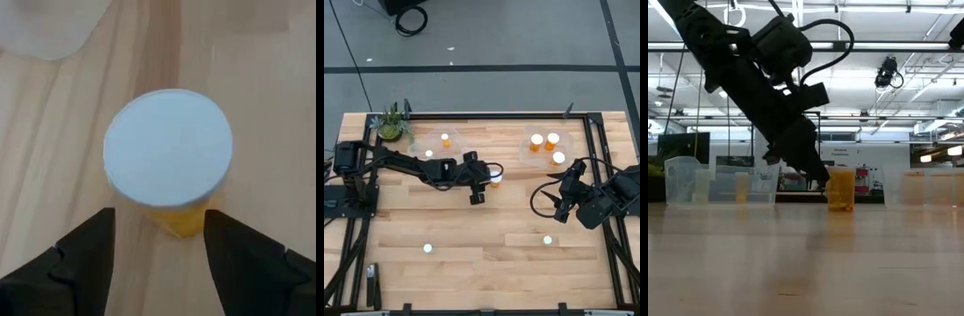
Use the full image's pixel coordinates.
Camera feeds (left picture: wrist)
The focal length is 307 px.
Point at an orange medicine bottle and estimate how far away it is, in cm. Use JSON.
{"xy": [166, 156], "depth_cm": 10.5}
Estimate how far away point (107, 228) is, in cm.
8.9
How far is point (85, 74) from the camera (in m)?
0.216
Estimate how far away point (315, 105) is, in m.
0.169
